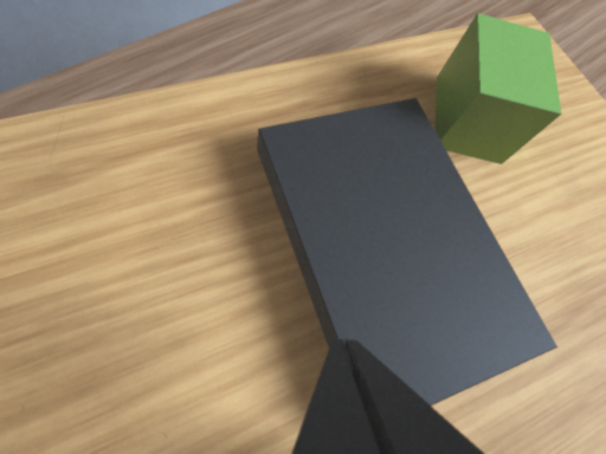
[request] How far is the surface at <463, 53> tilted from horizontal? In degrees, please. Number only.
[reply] 90
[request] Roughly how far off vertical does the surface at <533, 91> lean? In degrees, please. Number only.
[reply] 90
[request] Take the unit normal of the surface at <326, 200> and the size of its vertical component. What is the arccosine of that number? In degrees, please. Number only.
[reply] 0
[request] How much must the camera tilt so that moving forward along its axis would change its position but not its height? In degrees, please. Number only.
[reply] 66
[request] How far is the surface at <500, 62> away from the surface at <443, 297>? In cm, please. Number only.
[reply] 16
